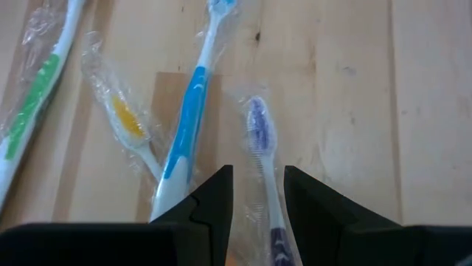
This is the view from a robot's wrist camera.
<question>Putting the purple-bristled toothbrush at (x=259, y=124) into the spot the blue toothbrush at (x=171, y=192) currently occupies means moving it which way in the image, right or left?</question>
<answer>left</answer>
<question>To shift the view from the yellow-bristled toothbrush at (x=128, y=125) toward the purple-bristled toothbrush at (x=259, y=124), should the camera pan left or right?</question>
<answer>right</answer>
